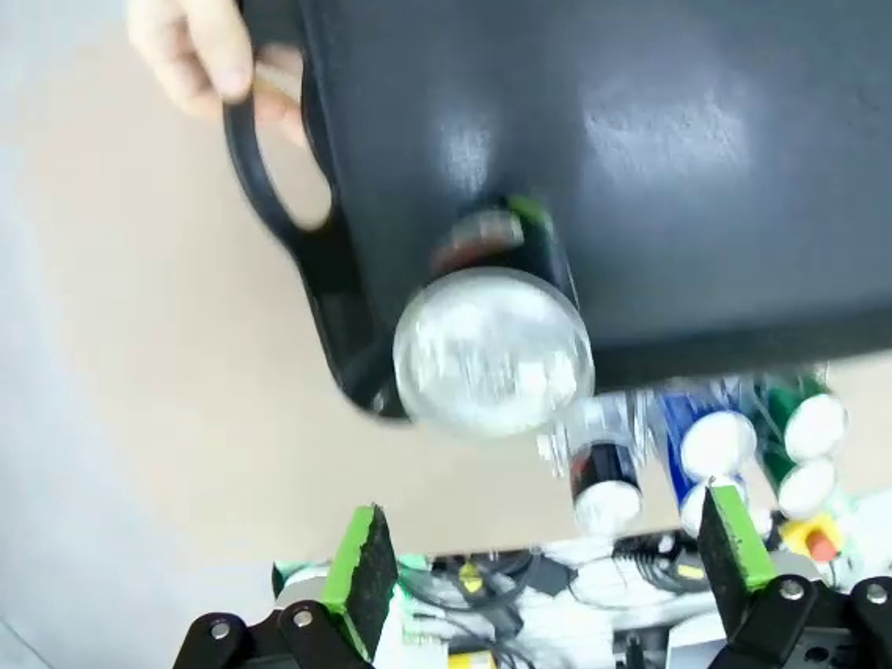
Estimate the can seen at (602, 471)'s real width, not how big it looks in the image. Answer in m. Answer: 0.049 m
